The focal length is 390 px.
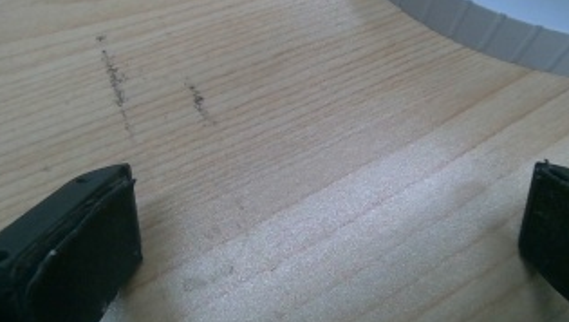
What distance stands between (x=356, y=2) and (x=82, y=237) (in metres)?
0.12

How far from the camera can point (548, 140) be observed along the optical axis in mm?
111

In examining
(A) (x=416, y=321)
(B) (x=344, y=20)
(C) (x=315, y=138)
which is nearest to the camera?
(A) (x=416, y=321)

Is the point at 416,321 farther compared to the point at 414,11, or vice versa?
the point at 414,11

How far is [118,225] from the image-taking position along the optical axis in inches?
3.04

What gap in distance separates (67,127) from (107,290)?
0.06m

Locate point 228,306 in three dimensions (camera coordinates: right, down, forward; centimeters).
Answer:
(-1.3, 3.5, 9.5)

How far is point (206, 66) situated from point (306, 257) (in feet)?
0.22

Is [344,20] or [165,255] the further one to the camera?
[344,20]

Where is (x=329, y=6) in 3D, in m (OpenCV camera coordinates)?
(0.016, -0.054, 0.137)

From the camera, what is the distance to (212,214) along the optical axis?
0.10 m

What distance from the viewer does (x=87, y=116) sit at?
4.64 inches

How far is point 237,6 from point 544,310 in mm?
128

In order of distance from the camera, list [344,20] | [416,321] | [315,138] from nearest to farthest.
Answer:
[416,321] < [315,138] < [344,20]

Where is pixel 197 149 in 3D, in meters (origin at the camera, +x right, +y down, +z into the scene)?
(-0.025, -0.003, 0.113)

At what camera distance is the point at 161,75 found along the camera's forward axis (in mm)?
124

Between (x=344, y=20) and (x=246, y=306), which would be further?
(x=344, y=20)

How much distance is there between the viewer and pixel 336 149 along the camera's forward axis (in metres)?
0.11

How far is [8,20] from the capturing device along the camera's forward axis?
0.14m

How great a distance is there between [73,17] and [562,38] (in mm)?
158

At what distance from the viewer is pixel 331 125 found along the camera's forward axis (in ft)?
0.38

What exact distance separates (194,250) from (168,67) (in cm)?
6.0

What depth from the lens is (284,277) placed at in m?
0.10
